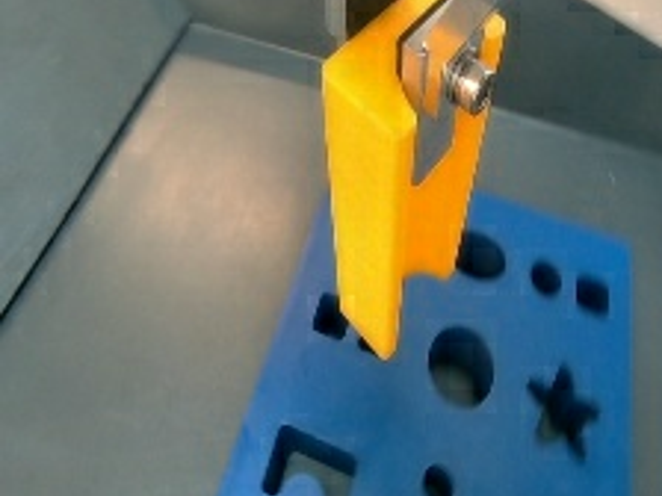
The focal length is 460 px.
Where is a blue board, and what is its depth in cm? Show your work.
Location: (486, 459)
Opposite edges: (255, 398), (630, 398)
Size in the image = 630 - 255 = 375 px
Actual size ~ 23.6 cm
Depth = focal length * actual size / size in the image = 460 * 23.6 / 375 = 28.9 cm
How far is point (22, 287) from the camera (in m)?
0.371
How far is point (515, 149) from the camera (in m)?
0.444
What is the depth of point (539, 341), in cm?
30.5
